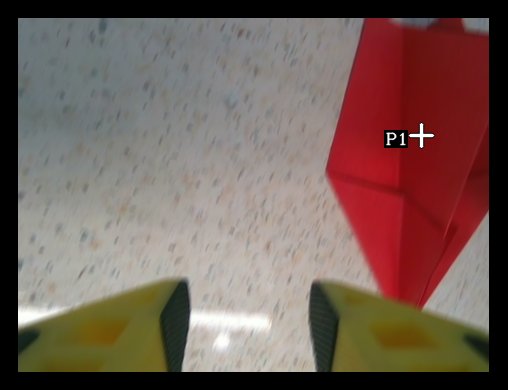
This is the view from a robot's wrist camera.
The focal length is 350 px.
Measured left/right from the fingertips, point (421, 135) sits ten centimetres right.
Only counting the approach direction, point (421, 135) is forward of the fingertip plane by twelve centimetres.
